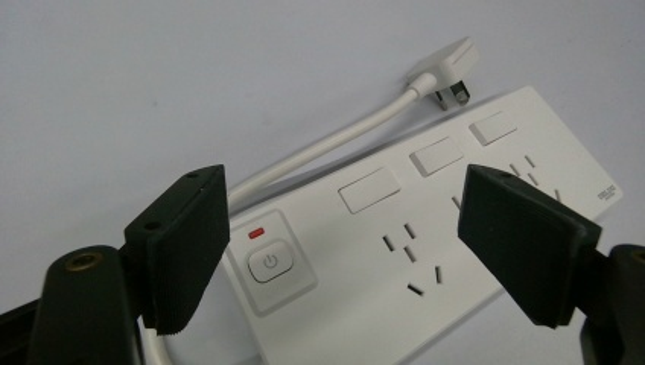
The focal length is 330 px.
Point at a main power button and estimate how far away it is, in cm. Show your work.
Pixel: (271, 259)
Endpoints: (252, 271), (289, 251)
Size in the image = sqrt((289 - 252)^2 + (271 - 251)^2) = 42 px
Actual size: about 1.8 cm
Depth = focal length * actual size / size in the image = 330 * 1.8 / 42 = 14.1 cm
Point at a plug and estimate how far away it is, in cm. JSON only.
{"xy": [449, 64], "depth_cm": 18.9}
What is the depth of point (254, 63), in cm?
21.1
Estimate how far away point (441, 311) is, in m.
0.145
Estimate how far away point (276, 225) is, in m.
0.147
